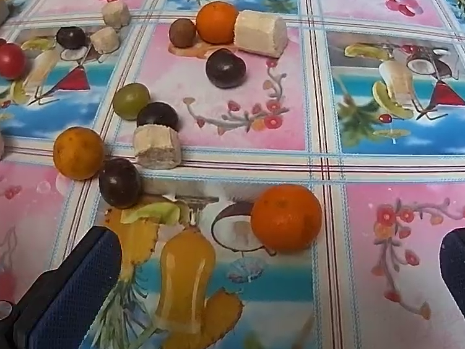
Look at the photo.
Question: Suppose the chunk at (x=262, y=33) and the orange at (x=286, y=218) were shifted, keeping their distances from the camera, so it looked straight through both. Which would be in front, the orange at (x=286, y=218) or the chunk?
Answer: the orange

Question: Towing the orange at (x=286, y=218) and the chunk away from the lens together, is the orange at (x=286, y=218) the trailing one?
Answer: yes

